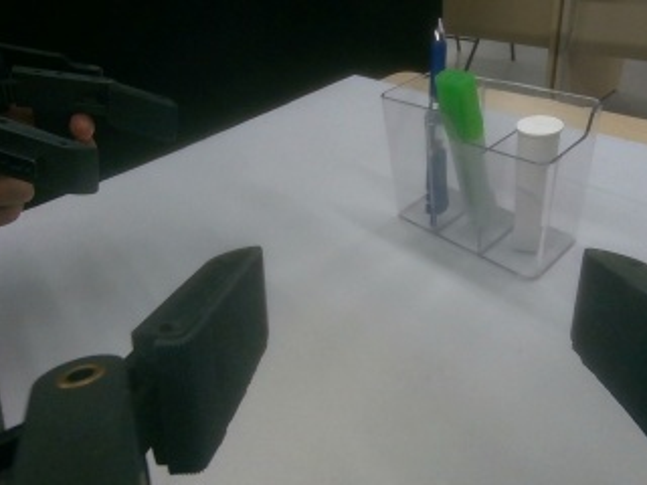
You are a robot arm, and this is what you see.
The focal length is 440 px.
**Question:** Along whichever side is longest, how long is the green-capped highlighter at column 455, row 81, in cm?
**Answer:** 10.4 cm.

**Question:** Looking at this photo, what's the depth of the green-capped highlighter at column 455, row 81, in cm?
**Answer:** 25.2 cm.

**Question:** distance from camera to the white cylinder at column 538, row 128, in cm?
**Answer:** 25.3 cm.

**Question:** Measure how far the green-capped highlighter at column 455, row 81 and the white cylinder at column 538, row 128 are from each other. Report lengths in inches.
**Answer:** 2.2 in.

